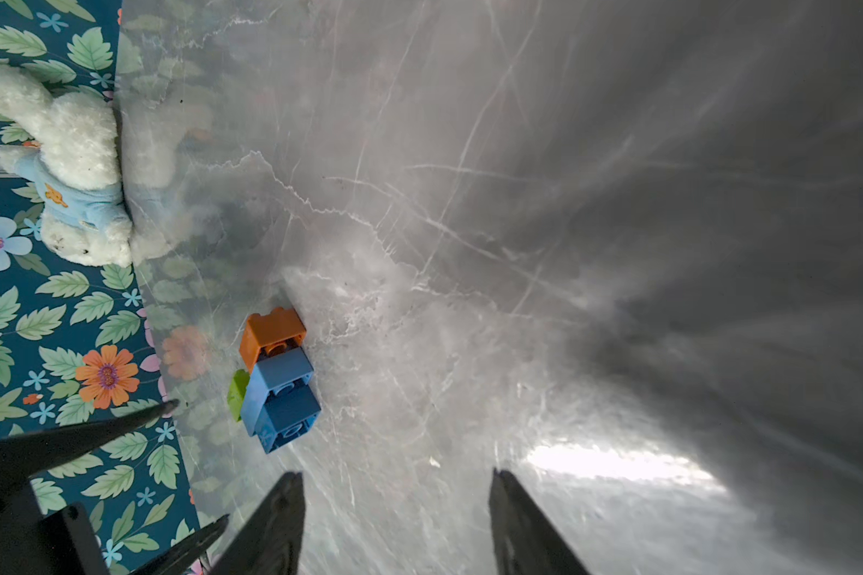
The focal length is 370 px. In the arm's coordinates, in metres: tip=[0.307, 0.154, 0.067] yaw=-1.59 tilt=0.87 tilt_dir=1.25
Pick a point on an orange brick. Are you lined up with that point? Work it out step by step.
Orange brick: pixel (276, 333)
Where the gripper would land if lowered vertically: (509, 406)
Error right in the picture ≈ -0.148 m
Error up in the picture ≈ -0.012 m, after correcting for the viewing angle (in raw pixels, the point is above the landing spot)
Picture right, in the arm's axes = (cos(yaw), sin(yaw)) = (cos(-1.59), sin(-1.59)) = (-0.019, -1.000)
Picture up, in the arm's axes = (-sin(yaw), cos(yaw)) = (1.000, -0.019)
Move = error right * picture right + error up * picture up = -0.148 * (-0.019, -1.000) + (-0.012) * (1.000, -0.019) = (-0.009, 0.148) m
Target = tip + move = (0.307, 0.154) + (-0.009, 0.148) = (0.298, 0.302) m
Length of the move = sqrt((-0.009)^2 + 0.148^2) = 0.148 m
Lined up (within 0.02 m)? 0.148 >= 0.02, so no
